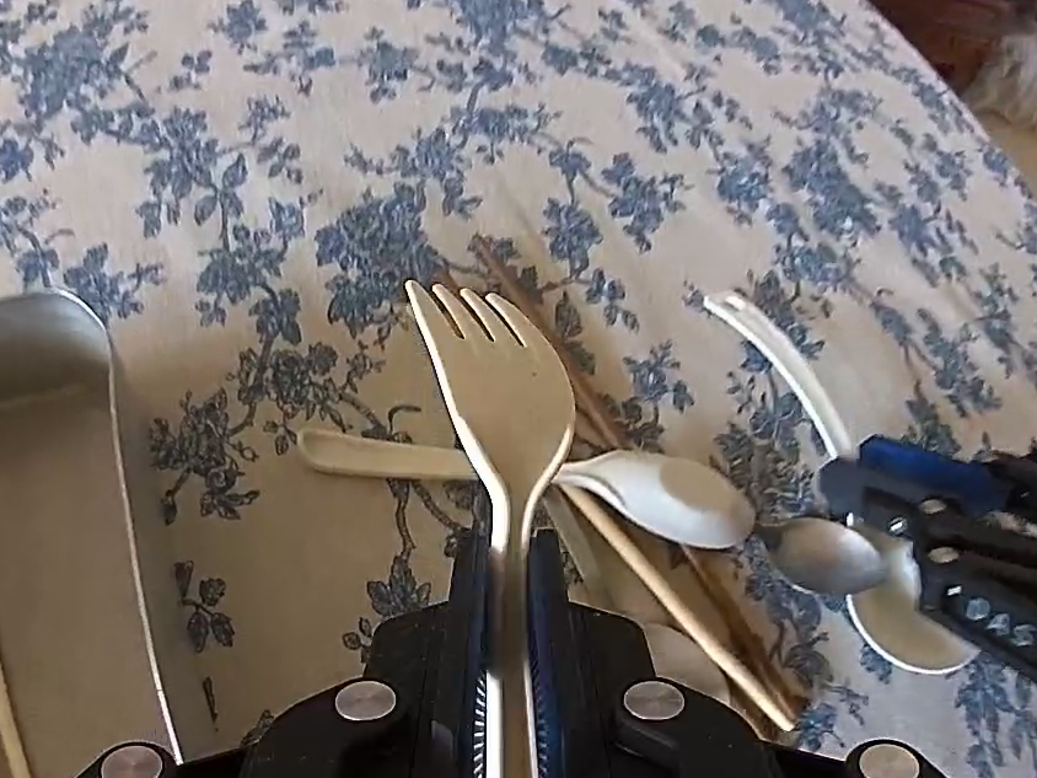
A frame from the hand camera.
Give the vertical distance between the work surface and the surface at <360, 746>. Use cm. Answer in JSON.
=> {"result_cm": 14.3}
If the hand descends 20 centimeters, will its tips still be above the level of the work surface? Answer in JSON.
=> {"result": false}
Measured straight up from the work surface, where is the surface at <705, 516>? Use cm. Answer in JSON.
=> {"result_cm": 1.6}
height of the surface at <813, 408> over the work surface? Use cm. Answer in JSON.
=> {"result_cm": 0.0}
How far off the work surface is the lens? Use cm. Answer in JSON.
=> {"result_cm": 22.8}
